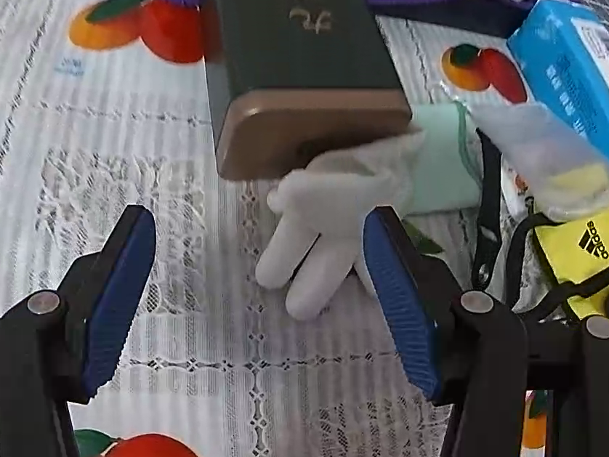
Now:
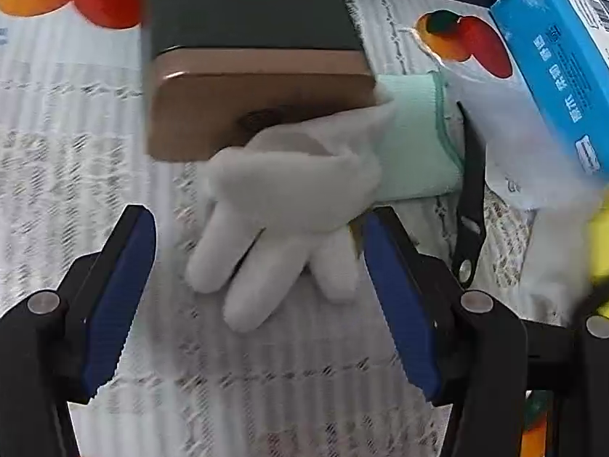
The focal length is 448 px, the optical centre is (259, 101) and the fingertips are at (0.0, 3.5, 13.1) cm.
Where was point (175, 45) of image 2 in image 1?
[250, 87]
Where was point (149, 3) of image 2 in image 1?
[220, 47]
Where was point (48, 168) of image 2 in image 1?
[130, 186]
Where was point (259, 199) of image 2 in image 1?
[316, 212]
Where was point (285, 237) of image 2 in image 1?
[336, 244]
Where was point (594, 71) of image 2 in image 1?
[599, 98]
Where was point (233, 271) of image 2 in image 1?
[294, 272]
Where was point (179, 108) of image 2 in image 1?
[251, 138]
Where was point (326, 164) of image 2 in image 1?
[371, 183]
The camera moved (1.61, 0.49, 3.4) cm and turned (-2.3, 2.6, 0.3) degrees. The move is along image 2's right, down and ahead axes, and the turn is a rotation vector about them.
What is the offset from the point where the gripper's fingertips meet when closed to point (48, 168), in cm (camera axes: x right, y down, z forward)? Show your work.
In image 1: (130, 186)
Lens distortion: too large to triangulate
Depth ≈ 16.5 cm
Right of the camera ≈ -8.5 cm
Down from the camera ≈ 2.7 cm
From the fingertips = (right, down, depth) - fingertips = (-8.5, 2.7, 16.5) - (0.0, 3.5, 13.1) = (-8.5, -0.8, 3.4) cm
Between the fingers? no
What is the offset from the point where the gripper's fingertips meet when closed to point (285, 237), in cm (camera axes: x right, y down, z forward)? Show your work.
In image 1: (336, 244)
Lens distortion: too large to triangulate
Depth ≈ 14.9 cm
Right of the camera ≈ 0.9 cm
Down from the camera ≈ 4.7 cm
From the fingertips = (right, down, depth) - fingertips = (0.9, 4.7, 14.9) - (0.0, 3.5, 13.1) = (0.9, 1.2, 1.8) cm
Between the fingers? maybe
